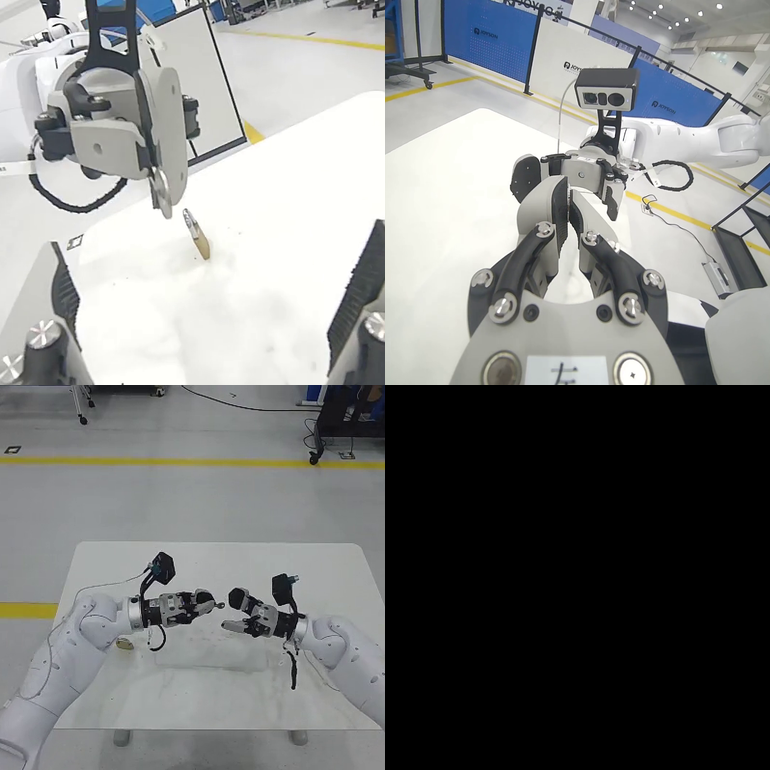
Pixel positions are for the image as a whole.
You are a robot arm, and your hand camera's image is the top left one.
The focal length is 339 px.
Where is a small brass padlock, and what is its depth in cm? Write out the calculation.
Position in the image: (197, 238)
Edges: (183, 210), (210, 257)
Span in pixels = √((210 − 183)² + (257 − 210)²) = 54 px
Physical span ≈ 7.0 cm
Depth = focal length × physical span / span in pixels = 339 × 7.0 / 54 = 43.9 cm
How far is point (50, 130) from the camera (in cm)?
20.9
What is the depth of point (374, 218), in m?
0.369
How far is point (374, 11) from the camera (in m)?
3.623
